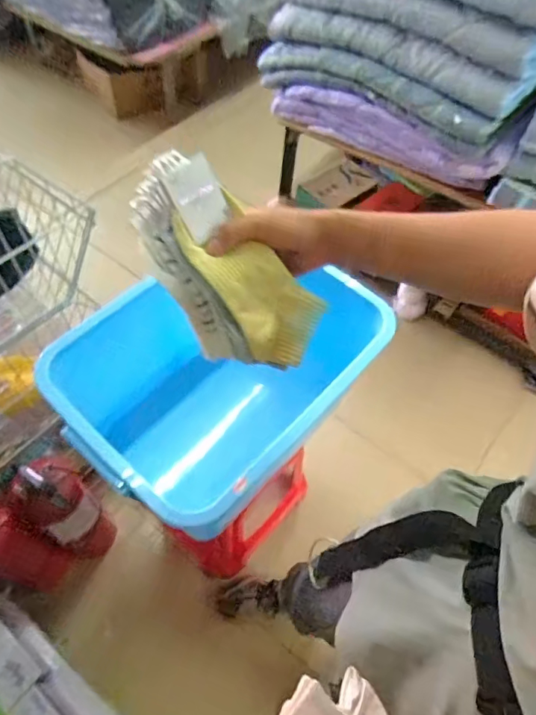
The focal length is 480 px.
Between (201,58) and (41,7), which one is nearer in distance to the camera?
(41,7)

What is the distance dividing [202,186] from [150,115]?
7.913 feet

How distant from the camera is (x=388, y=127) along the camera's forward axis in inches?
49.42

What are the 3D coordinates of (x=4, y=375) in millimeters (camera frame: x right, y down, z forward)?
(-580, 39, 1048)

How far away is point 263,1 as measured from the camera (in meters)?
2.17

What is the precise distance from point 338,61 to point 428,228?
1031 millimetres

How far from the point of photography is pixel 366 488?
1.49 meters

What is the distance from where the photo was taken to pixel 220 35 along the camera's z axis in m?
2.20

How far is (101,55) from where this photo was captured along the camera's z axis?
206.6 cm

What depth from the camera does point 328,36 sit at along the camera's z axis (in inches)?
48.80

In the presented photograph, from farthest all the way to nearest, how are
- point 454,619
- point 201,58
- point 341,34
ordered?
point 201,58 > point 341,34 > point 454,619

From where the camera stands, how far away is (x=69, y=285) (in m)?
0.85

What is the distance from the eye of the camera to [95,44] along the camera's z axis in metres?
2.00

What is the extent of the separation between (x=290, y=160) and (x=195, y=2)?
88.4 cm

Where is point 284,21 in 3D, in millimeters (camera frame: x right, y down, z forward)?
(45, -905, 1280)

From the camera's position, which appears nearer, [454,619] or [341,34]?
[454,619]

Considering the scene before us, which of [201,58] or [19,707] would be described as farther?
[201,58]

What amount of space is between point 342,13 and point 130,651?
1.88 metres

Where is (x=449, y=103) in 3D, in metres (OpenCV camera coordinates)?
(0.427, -0.598, 1.118)

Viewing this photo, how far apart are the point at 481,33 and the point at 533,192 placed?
381 mm

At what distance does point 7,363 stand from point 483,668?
105.3cm

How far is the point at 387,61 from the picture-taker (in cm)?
117.5

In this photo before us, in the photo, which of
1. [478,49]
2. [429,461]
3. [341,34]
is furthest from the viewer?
[429,461]
